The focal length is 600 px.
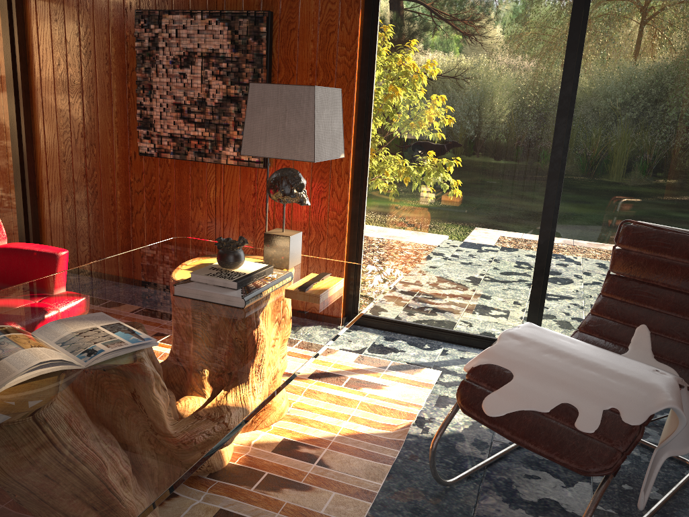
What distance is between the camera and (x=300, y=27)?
3.31m

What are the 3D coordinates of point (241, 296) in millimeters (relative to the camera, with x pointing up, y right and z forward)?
(-126, -340, 1975)

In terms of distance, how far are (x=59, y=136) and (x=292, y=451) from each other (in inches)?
116

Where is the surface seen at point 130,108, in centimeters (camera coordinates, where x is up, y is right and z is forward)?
(96, -137, 382)

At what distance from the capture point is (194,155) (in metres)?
3.64

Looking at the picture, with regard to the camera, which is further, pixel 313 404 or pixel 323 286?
pixel 313 404

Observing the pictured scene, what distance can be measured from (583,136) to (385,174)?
105 cm

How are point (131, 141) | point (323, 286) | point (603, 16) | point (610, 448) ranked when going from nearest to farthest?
point (610, 448) → point (323, 286) → point (603, 16) → point (131, 141)

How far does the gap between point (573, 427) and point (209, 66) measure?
9.10ft

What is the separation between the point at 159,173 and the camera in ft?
12.6

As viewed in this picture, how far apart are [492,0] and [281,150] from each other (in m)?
1.53

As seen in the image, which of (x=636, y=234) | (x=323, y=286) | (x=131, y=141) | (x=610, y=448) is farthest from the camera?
(x=131, y=141)

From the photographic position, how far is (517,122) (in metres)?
3.09

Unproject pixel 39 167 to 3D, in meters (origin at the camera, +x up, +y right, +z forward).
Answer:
(0.64, -2.15, 4.20)

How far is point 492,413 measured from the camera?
1921 mm

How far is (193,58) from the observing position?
3.51 metres

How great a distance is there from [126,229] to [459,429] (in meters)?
2.65

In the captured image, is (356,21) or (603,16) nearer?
(603,16)

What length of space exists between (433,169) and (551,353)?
152 cm

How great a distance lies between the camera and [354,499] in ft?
6.73

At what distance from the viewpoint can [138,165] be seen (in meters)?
3.90

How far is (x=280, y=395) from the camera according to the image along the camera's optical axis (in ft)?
8.21

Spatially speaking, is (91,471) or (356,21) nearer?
(91,471)
